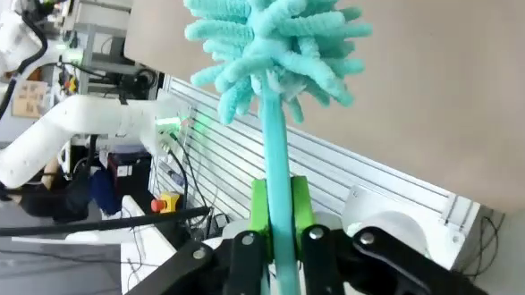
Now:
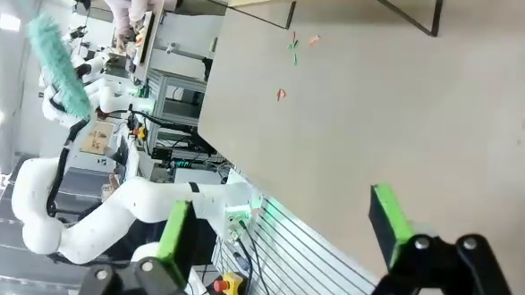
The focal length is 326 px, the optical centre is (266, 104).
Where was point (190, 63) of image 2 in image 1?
[117, 15]
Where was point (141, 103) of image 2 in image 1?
[71, 53]
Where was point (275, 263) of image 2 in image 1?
[209, 170]
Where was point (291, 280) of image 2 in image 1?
[225, 183]
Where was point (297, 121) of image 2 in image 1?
hidden
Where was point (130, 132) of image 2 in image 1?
[61, 88]
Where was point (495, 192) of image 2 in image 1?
[401, 30]
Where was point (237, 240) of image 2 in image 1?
[169, 152]
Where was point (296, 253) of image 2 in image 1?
[227, 154]
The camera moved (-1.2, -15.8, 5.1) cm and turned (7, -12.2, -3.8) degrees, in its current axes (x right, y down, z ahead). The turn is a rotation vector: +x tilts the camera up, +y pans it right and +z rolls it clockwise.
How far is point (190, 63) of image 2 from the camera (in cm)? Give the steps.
Match in image 1: (117, 15)
Lens distortion: too large to triangulate
Estimated depth ≈ 315.6 cm
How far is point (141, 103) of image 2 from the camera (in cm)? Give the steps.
Match in image 1: (71, 53)
Lens distortion: too large to triangulate
Estimated depth ≈ 238.3 cm
